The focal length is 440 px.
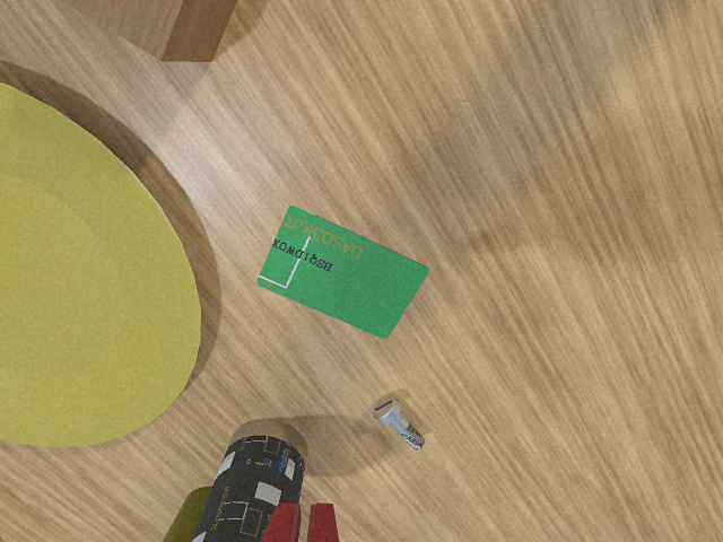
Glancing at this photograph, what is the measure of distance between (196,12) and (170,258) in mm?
121

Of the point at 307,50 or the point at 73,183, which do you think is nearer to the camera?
the point at 307,50

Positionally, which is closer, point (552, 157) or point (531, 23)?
point (531, 23)

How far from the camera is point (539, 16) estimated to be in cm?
19.6

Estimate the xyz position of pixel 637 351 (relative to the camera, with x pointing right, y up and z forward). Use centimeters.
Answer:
(16.9, -4.9, 26.9)

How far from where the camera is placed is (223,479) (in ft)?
0.862

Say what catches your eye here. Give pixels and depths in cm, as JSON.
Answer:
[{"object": "card", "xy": [340, 273], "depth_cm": 25.2}, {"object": "plate", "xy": [84, 287], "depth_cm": 25.8}, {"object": "bolt", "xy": [391, 414], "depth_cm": 27.3}]

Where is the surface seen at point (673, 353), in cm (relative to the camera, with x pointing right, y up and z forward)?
(19.0, -5.1, 26.9)

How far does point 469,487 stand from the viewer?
32.3 centimetres

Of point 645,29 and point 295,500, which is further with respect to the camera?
point 295,500

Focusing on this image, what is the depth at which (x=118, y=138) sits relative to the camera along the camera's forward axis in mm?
225

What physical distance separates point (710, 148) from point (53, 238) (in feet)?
1.138

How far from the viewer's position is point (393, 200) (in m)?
0.234

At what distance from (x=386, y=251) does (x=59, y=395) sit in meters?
0.234

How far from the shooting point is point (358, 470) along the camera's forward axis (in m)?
0.319

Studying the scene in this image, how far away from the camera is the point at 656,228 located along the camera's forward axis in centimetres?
23.6

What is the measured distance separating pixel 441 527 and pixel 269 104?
32.7 centimetres

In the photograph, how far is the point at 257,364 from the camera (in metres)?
0.282
